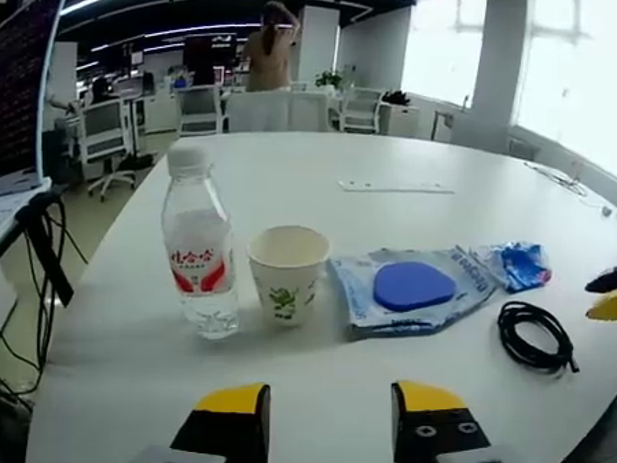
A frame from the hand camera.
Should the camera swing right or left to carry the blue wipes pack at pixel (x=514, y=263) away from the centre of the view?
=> Left
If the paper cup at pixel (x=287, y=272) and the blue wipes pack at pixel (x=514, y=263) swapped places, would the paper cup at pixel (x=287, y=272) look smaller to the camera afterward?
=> Yes
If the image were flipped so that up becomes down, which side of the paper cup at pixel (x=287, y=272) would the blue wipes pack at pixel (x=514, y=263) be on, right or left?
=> Right
